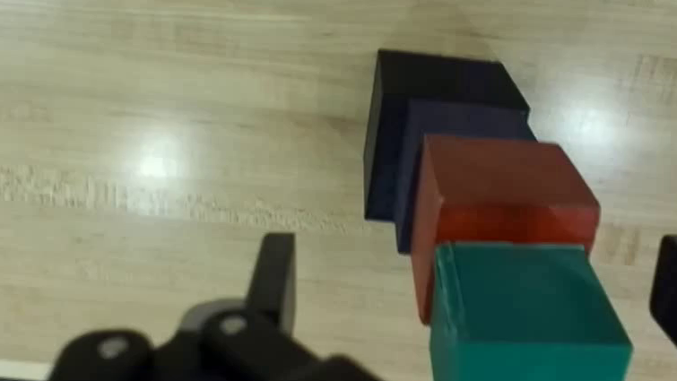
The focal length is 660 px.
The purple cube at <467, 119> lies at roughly twenty-eight centimetres from the camera.
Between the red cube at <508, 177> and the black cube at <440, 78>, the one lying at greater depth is the black cube.
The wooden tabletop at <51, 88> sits thirty-seven centimetres from the camera.
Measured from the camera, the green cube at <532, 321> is seventeen centimetres away.
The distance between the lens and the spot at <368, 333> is forty-four centimetres.
